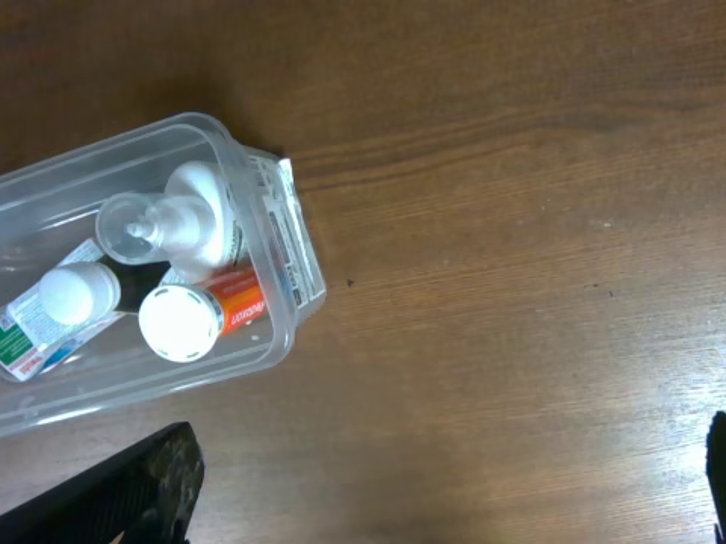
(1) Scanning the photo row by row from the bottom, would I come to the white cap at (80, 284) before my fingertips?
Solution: no
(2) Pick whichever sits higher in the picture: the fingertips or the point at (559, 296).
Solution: the point at (559, 296)
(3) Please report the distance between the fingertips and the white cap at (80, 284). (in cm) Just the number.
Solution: 22.8
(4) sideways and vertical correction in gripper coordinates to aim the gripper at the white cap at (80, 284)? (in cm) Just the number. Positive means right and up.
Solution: (-17.5, -3.5)
